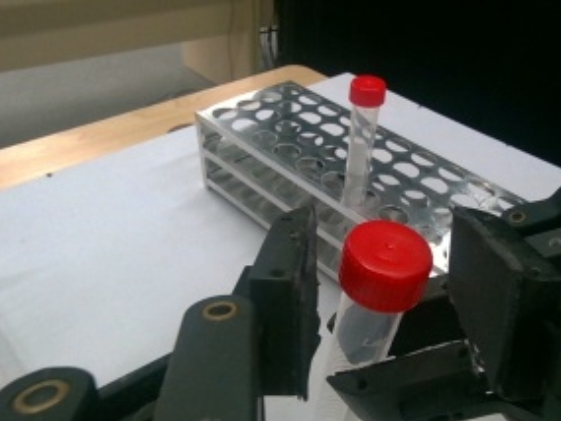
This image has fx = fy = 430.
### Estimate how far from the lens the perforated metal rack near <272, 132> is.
31.5 cm

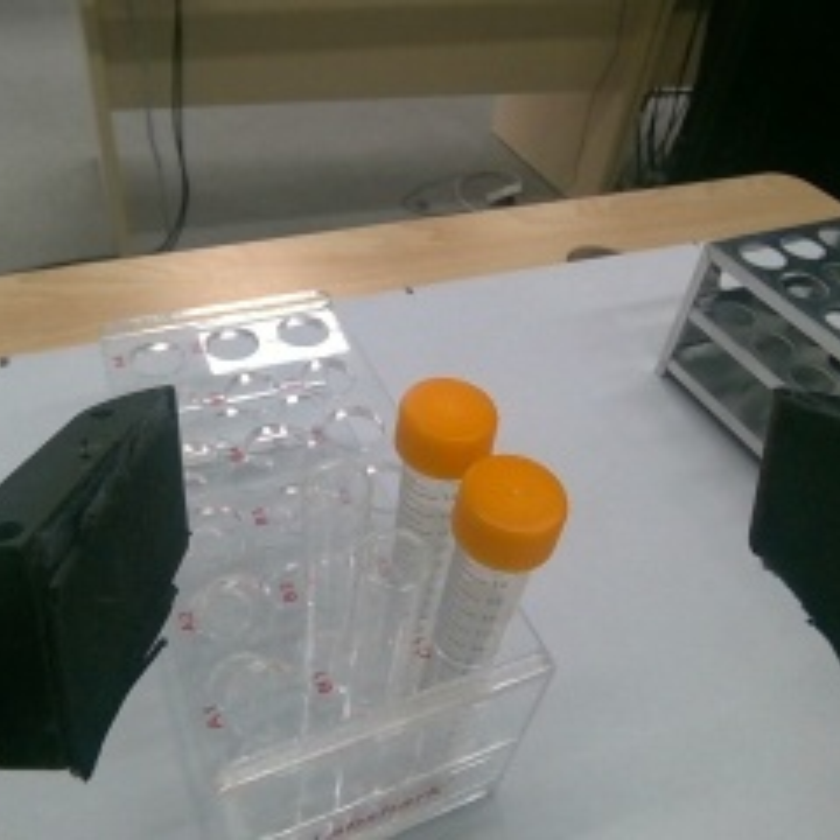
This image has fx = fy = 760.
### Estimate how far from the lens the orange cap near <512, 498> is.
14.1 cm

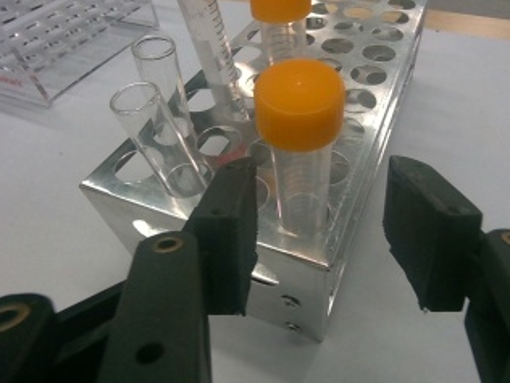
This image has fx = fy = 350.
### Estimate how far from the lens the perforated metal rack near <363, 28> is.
21.3 cm

